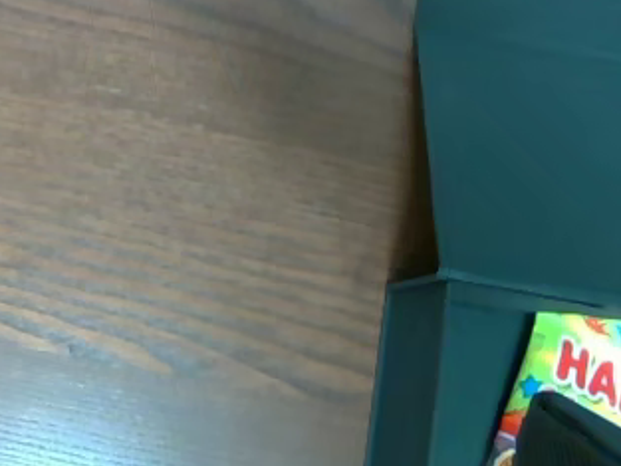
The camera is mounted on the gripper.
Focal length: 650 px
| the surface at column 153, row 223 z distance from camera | 36 cm. |
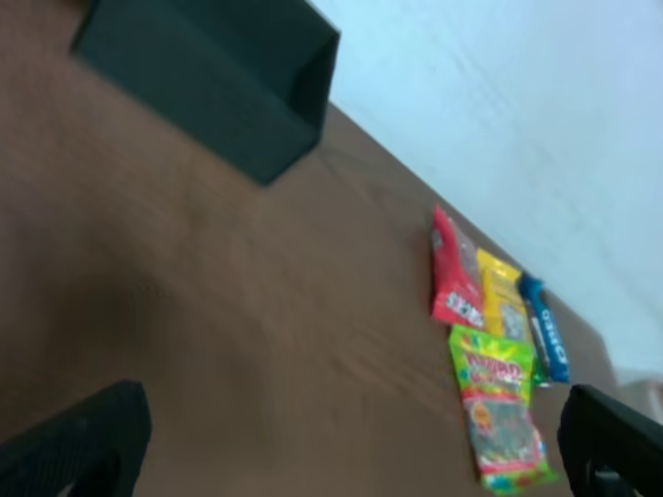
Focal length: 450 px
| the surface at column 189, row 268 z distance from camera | 33 cm. |
